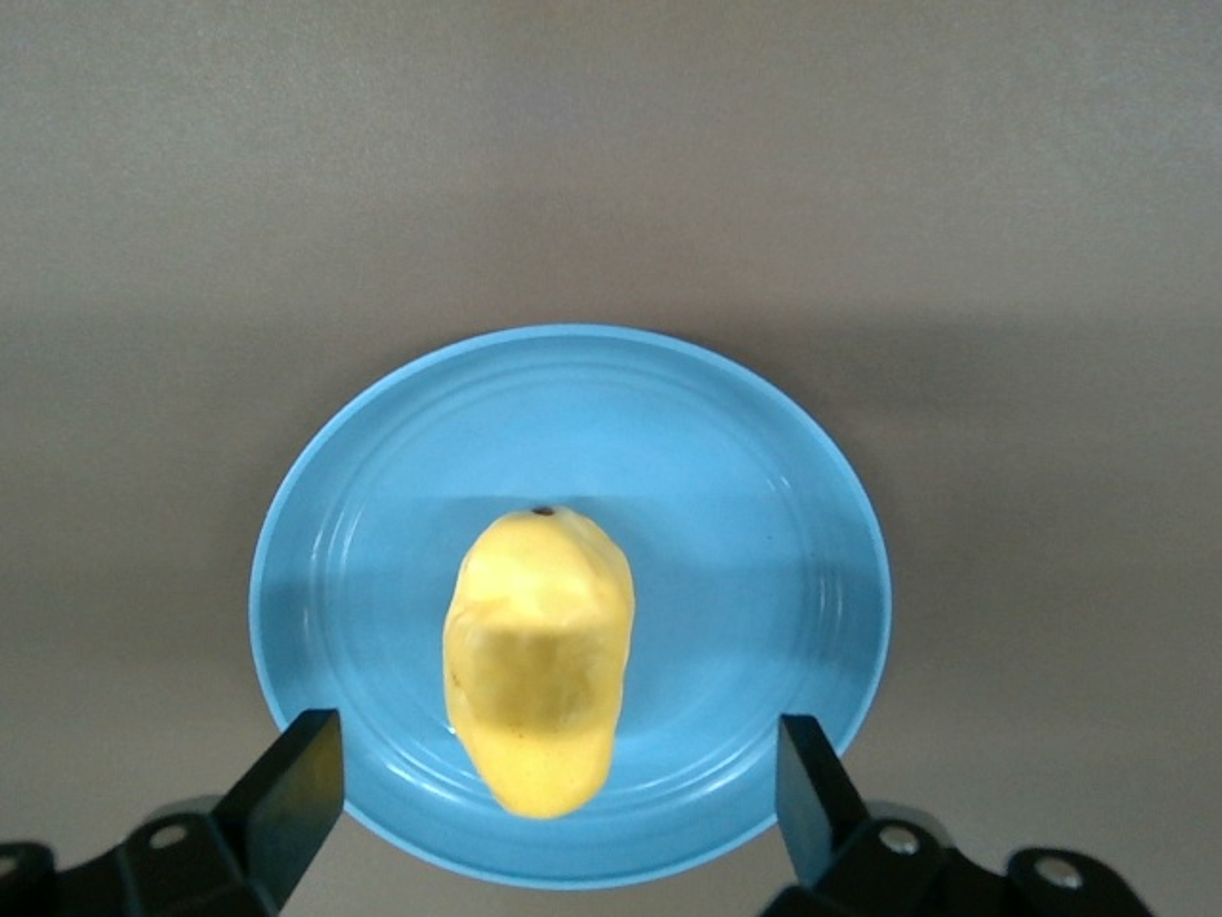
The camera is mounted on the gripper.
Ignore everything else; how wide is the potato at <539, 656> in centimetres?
I'd put it at 5 cm.
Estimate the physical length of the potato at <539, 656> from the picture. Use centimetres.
Roughly 9 cm.
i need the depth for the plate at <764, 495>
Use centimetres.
Somewhere near 23 cm.
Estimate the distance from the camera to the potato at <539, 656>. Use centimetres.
I'd estimate 19 cm.
